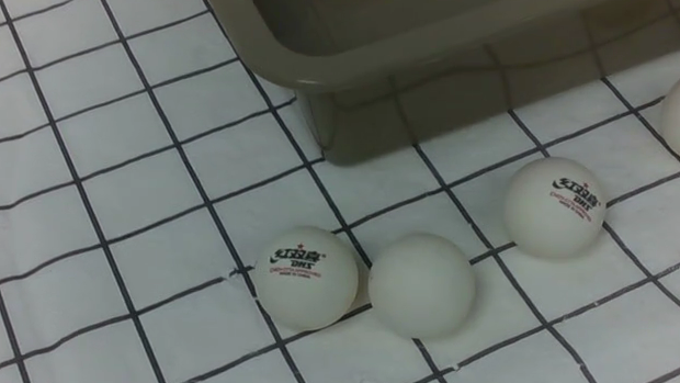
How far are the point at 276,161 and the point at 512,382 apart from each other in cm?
14.5

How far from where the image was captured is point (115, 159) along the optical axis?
0.444 m

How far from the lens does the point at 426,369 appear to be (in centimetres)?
37.0

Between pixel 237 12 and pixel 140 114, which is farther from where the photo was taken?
pixel 140 114

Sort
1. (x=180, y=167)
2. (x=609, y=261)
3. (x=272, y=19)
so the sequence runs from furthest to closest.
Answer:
1. (x=272, y=19)
2. (x=180, y=167)
3. (x=609, y=261)

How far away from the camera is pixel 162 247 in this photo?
1.349 ft

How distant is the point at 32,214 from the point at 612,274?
24.4 centimetres

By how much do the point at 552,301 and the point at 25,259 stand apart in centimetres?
21.6

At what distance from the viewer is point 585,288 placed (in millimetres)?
391

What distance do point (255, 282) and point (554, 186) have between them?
0.405 feet

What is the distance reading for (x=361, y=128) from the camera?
406mm

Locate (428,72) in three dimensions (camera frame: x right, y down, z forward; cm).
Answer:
(3.4, -4.6, 38.7)

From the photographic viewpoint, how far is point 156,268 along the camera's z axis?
1.328 feet

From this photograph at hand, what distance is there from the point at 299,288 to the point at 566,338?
10.4 centimetres

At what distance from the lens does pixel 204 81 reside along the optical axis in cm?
47.3

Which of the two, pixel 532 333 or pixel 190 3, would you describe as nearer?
pixel 532 333

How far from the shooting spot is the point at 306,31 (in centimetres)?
49.0

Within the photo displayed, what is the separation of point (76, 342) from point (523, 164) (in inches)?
7.97

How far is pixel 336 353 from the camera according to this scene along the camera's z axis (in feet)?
1.231

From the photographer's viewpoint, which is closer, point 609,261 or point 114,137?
point 609,261

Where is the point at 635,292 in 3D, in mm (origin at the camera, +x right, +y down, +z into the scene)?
(115, 40, 389)

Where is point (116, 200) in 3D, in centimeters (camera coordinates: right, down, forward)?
(-9.7, 0.4, 42.9)

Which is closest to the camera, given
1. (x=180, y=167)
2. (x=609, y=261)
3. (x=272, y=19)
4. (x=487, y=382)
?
(x=487, y=382)
